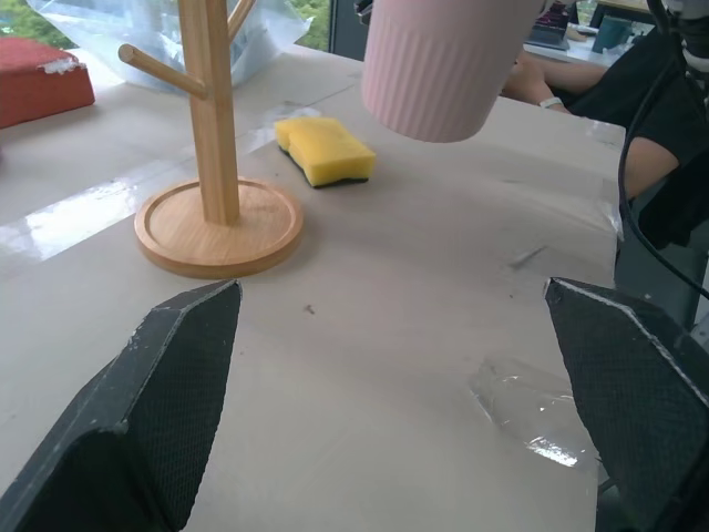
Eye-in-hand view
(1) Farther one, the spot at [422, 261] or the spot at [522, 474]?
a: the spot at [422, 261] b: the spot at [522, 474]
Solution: a: the spot at [422, 261]
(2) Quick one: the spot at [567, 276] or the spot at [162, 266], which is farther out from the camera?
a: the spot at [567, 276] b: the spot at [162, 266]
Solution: a: the spot at [567, 276]
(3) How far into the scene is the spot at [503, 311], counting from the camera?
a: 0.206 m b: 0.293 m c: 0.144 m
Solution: b: 0.293 m
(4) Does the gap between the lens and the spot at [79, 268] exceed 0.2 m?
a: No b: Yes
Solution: b: Yes
